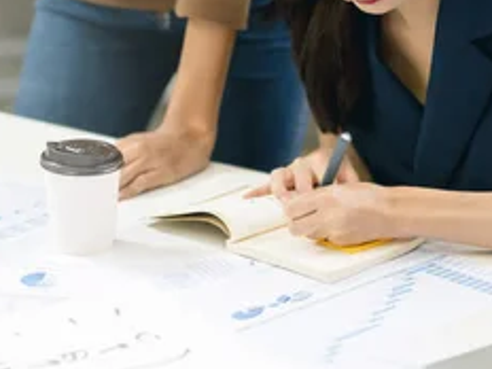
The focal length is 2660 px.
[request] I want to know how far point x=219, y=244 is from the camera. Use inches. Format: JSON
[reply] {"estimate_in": 99.2}
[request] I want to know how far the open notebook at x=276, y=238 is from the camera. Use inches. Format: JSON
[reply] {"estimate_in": 98.9}
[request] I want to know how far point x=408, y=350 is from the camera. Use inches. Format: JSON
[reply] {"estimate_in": 89.6}
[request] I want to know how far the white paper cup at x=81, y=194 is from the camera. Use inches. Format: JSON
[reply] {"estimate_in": 96.7}
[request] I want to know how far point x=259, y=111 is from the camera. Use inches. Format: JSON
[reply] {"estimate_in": 120.1}
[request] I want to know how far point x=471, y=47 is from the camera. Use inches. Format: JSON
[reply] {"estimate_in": 103.5}
